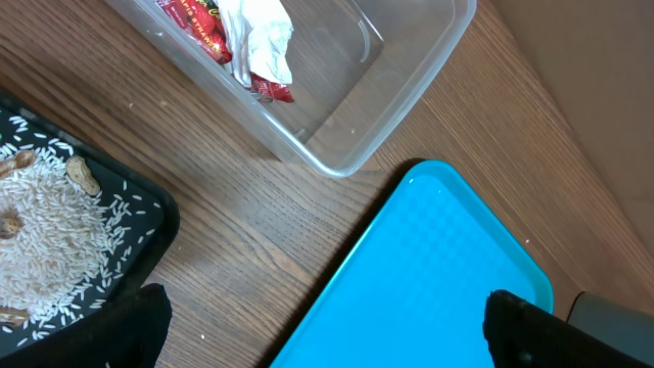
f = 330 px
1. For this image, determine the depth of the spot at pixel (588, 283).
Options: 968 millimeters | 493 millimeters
493 millimeters
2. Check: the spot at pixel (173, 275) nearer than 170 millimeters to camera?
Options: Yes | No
No
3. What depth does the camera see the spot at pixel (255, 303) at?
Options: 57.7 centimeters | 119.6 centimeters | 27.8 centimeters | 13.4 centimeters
27.8 centimeters
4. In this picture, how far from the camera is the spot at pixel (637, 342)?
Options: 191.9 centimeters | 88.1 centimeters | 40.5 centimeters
40.5 centimeters
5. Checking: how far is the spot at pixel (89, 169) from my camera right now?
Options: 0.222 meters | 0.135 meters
0.222 meters
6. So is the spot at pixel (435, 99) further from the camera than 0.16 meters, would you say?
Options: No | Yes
Yes
